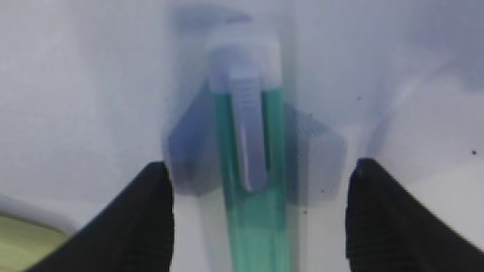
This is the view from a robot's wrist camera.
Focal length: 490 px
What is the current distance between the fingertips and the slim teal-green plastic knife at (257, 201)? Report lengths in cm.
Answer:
Around 0.7 centimeters to the slim teal-green plastic knife at (257, 201).
